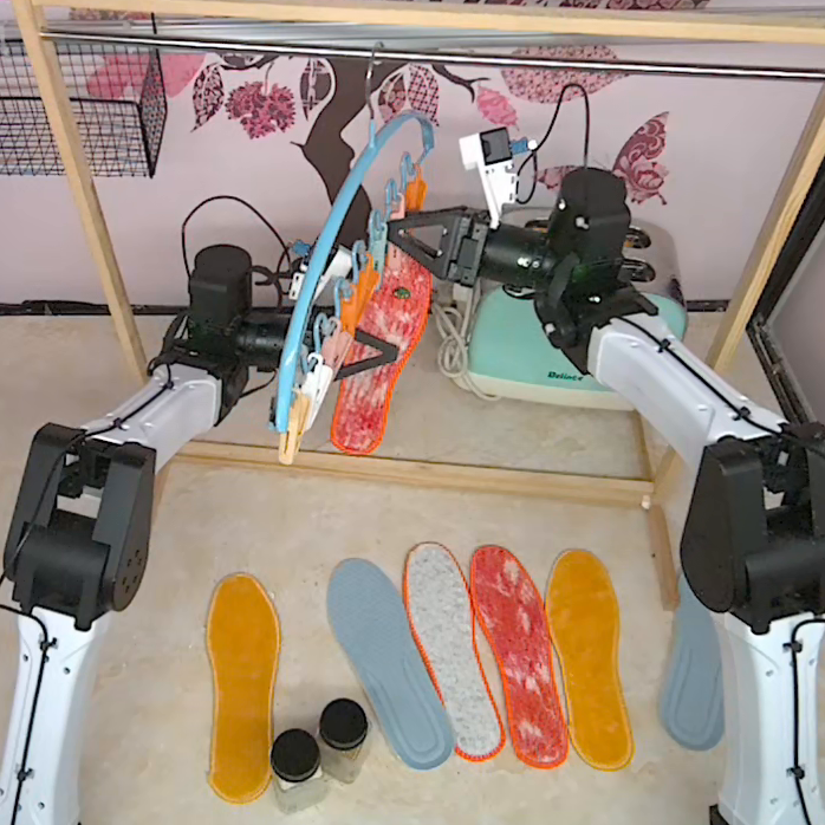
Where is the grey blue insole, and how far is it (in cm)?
(364, 598), 95.4 cm
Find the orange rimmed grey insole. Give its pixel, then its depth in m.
(435, 585), 0.956 m
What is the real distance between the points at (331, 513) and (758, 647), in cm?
51.0
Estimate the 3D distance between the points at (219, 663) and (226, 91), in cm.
65.9
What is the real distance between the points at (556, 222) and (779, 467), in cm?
28.3
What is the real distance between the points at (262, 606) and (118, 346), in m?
0.324
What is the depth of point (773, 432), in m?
0.601
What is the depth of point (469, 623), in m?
0.930
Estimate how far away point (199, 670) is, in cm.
90.4
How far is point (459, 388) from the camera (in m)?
1.127
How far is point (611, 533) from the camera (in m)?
1.009
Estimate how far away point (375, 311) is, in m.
0.887
